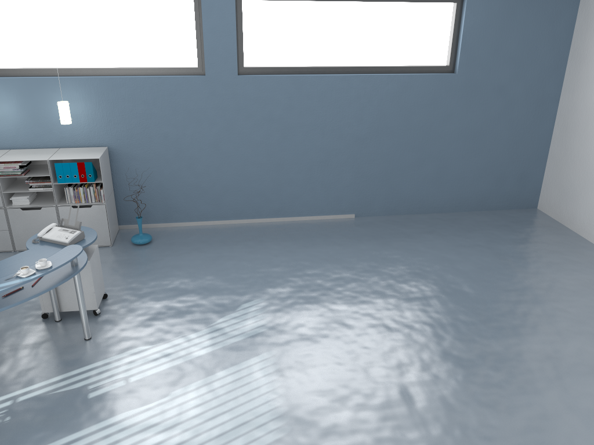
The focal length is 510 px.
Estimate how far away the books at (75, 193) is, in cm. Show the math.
Edge pixels: (76, 183), (76, 203)
True span ≈ 23.9 cm
Span in the image = 203 − 183 = 20 px
Distance from the camera = focal length × true span ÷ span in the image = 510 × 23.9 ÷ 20 = 609.5 cm
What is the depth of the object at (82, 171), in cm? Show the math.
Edge pixels: (80, 162), (83, 182)
True span ≈ 24.6 cm
Span in the image = √((83 − 80)² + (182 − 162)²) = 20 px
Distance from the camera = focal length × true span ÷ span in the image = 510 × 24.6 ÷ 20 = 627.3 cm
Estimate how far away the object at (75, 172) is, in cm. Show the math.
Edge pixels: (73, 162), (76, 182)
True span ≈ 24.7 cm
Span in the image = √((76 − 73)² + (182 − 162)²) = 20 px
Distance from the camera = focal length × true span ÷ span in the image = 510 × 24.7 ÷ 20 = 629.9 cm
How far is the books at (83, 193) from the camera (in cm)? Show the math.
Edge pixels: (82, 184), (83, 203)
True span ≈ 23.2 cm
Span in the image = √((83 − 82)² + (203 − 184)²) = 19 px
Distance from the camera = focal length × true span ÷ span in the image = 510 × 23.2 ÷ 19 = 622.7 cm
